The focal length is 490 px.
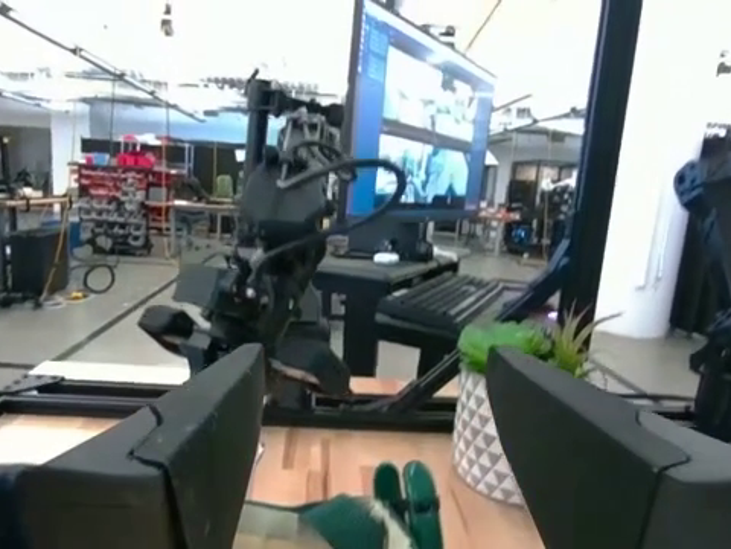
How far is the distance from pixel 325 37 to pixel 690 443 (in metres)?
5.12

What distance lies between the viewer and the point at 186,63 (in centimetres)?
469.8

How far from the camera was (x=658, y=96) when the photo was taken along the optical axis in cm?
359.2

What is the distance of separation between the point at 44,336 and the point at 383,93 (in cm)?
309.5

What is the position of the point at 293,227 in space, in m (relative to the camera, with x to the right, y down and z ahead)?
(-0.054, -0.034, 0.363)

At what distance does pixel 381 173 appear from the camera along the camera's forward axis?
3.322 feet

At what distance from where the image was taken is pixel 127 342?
3.11 metres

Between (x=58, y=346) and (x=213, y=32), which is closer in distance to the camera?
(x=58, y=346)

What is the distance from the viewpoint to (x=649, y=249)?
3.69 metres

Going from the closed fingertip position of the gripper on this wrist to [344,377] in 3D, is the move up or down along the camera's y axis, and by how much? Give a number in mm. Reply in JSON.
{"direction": "down", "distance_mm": 59}

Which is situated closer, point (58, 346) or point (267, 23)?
point (58, 346)

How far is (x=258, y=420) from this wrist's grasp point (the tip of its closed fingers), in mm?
29

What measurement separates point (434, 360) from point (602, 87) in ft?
1.65

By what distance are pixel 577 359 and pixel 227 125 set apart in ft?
16.53

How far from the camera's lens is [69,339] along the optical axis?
3050mm

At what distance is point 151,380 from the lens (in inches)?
26.95

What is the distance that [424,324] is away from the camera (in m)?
0.89

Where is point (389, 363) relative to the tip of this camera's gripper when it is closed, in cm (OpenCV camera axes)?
(4.1, 15.3, 85.3)

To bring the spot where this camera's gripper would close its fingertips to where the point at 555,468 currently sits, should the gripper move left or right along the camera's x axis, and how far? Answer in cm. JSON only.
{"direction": "right", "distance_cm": 2.8}

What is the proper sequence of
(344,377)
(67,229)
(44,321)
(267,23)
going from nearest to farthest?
1. (344,377)
2. (44,321)
3. (67,229)
4. (267,23)

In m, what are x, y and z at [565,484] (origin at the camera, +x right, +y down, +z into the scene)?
(0.031, 0.033, 0.079)

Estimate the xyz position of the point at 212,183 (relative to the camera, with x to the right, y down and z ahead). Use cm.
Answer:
(-160.8, -94.7, 507.4)

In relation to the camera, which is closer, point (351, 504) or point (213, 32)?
point (351, 504)

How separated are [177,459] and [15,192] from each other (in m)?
4.69

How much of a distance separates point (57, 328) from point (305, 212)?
3543mm

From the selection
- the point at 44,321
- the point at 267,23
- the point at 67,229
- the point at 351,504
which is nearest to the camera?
the point at 351,504

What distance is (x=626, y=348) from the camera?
3.50m
